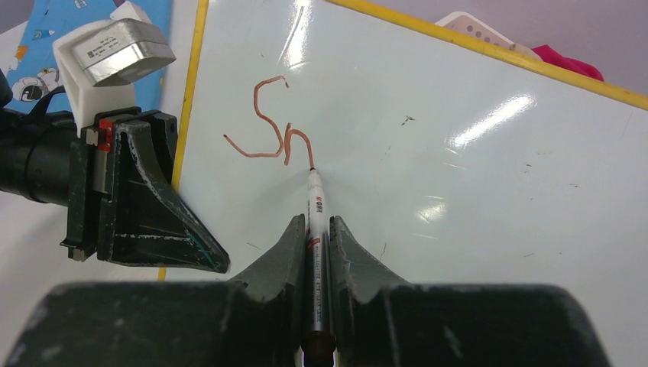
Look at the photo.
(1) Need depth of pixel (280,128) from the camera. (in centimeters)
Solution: It's roughly 21 centimeters from the lens.
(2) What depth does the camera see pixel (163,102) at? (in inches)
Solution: Roughly 17 inches.
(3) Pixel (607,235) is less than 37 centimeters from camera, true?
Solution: yep
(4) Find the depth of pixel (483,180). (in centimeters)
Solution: Maybe 18 centimeters.
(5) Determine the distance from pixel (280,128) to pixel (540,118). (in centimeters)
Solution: Straight line: 14 centimeters.
